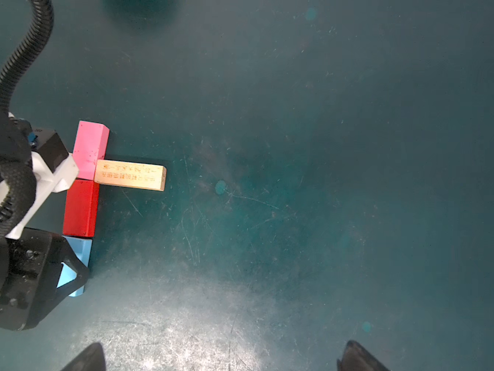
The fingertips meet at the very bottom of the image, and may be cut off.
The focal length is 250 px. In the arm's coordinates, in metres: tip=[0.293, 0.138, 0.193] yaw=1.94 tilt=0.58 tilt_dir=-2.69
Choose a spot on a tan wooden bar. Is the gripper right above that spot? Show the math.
Tan wooden bar: pixel (131, 176)
Going straight down, the gripper lands at: (225, 287)
Gap right in the picture: about -0.106 m
Gap up in the picture: about 0.115 m
Picture right, in the arm's axes = (cos(yaw), sin(yaw)) = (cos(1.94), sin(1.94)) = (-0.361, 0.933)
Picture up, in the arm's axes = (-sin(yaw), cos(yaw)) = (-0.933, -0.361)
Move = gap right * picture right + gap up * picture up = -0.106 * (-0.361, 0.933) + 0.115 * (-0.933, -0.361) = (-0.069, -0.140) m
Goal = tip + move = (0.293, 0.138) + (-0.069, -0.140) = (0.224, -0.002) m
Distance to move = sqrt((-0.069)^2 + (-0.140)^2) = 0.156 m
Lined up (within 0.02 m)? 0.156 >= 0.02, so no
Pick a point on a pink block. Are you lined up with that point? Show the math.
Pink block: pixel (89, 150)
Going straight down, the gripper lands at: (225, 287)
Gap right in the picture: about -0.155 m
Gap up in the picture: about 0.143 m
Picture right, in the arm's axes = (cos(yaw), sin(yaw)) = (cos(1.94), sin(1.94)) = (-0.361, 0.933)
Picture up, in the arm's axes = (-sin(yaw), cos(yaw)) = (-0.933, -0.361)
Move = gap right * picture right + gap up * picture up = -0.155 * (-0.361, 0.933) + 0.143 * (-0.933, -0.361) = (-0.077, -0.196) m
Goal = tip + move = (0.293, 0.138) + (-0.077, -0.196) = (0.216, -0.058) m
Distance to move = sqrt((-0.077)^2 + (-0.196)^2) = 0.211 m
Lined up (within 0.02 m)? 0.211 >= 0.02, so no
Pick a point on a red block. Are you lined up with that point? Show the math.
Red block: pixel (81, 207)
Going straight down, the gripper lands at: (225, 287)
Gap right in the picture: about -0.163 m
Gap up in the picture: about 0.082 m
Picture right, in the arm's axes = (cos(yaw), sin(yaw)) = (cos(1.94), sin(1.94)) = (-0.361, 0.933)
Picture up, in the arm's axes = (-sin(yaw), cos(yaw)) = (-0.933, -0.361)
Move = gap right * picture right + gap up * picture up = -0.163 * (-0.361, 0.933) + 0.082 * (-0.933, -0.361) = (-0.018, -0.182) m
Goal = tip + move = (0.293, 0.138) + (-0.018, -0.182) = (0.275, -0.044) m
Distance to move = sqrt((-0.018)^2 + (-0.182)^2) = 0.183 m
Lined up (within 0.02 m)? 0.183 >= 0.02, so no
